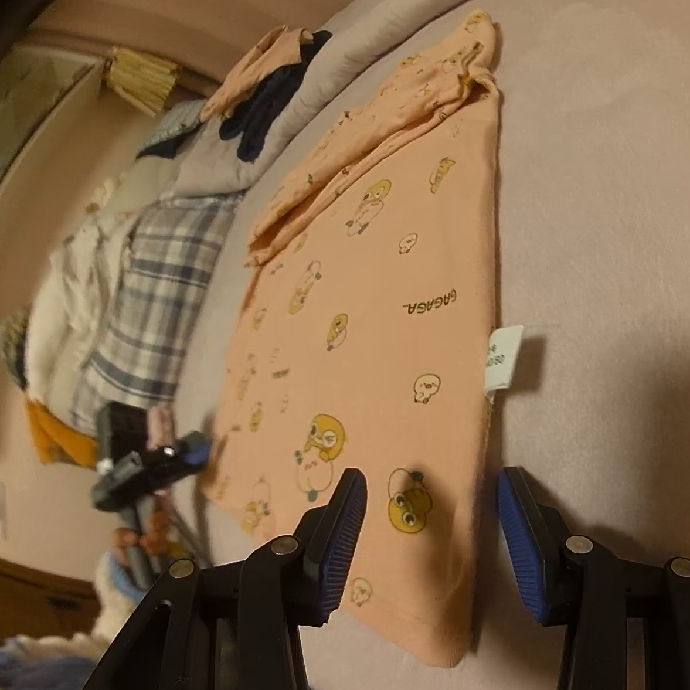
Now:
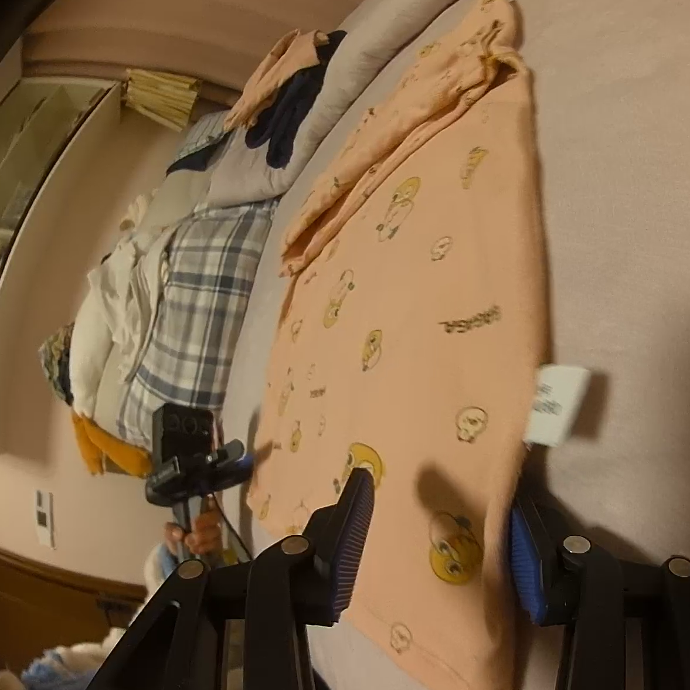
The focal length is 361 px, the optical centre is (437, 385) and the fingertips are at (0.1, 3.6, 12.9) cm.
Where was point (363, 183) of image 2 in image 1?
[336, 182]
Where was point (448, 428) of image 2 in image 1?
[407, 393]
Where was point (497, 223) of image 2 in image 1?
[460, 220]
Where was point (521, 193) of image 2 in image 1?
[482, 199]
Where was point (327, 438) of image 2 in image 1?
[290, 413]
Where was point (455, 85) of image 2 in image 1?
[432, 99]
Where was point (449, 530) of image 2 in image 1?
[405, 484]
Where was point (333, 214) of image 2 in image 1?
[303, 209]
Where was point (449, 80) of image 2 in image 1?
[427, 94]
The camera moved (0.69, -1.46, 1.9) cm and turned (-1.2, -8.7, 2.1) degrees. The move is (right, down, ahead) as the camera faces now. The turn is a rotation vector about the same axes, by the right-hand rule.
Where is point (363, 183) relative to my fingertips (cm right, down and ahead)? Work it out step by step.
Match in image 1: (336, 182)
Lens distortion: too large to triangulate
Depth by eye ≈ 24.3 cm
Right of the camera ≈ -5.7 cm
Down from the camera ≈ -15.5 cm
From the fingertips = (right, down, depth) - fingertips = (-5.7, -15.5, 24.3) - (0.1, 3.6, 12.9) = (-5.8, -19.1, 11.4) cm
If I closed now, would that point be between the fingertips? no
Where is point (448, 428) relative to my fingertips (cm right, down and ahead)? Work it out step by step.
Match in image 1: (407, 393)
Lens distortion: small
With the camera's turn undone = (407, 393) rotated by (1.2, 8.7, -2.1) degrees = (462, 386)
Disparity in y = 386 - 428 = -42 px
Pixels from centre = 386 - 385 = 1 px
Depth = (focal length × move down - pixels from centre × move ahead) / disparity = (361 × (-1.46) - 1 × 1.9) / (-42) = (-527.06 - 1.9) / (-42) = -528.96 / (-42) = 12.6 cm
Right of the camera = (x - centre x) × depth / focal length = (448 - 437) × 12.6 / 361 = 0.4 cm
Down from the camera = (y - centre y) × depth / focal length = (428 - 385) × 12.6 / 361 = 1.5 cm
From the fingertips = (right, down, depth) - fingertips = (0.4, 1.5, 12.6) - (0.1, 3.6, 12.9) = (0.3, -2.1, -0.3) cm
If I closed now, would that point be between the fingertips? no
